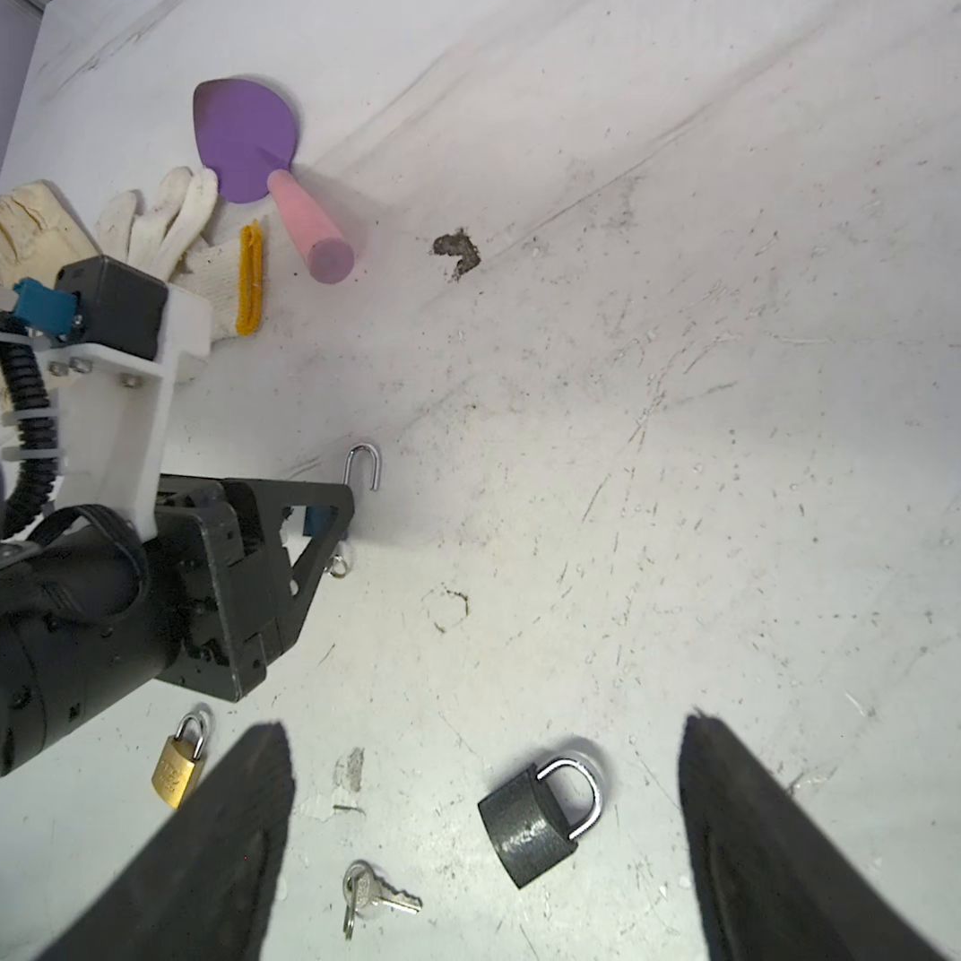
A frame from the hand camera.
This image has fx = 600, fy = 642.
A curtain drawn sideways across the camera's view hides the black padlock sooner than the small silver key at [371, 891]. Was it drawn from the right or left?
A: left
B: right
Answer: B
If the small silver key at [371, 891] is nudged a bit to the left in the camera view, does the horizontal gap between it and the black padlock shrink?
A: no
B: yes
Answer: A
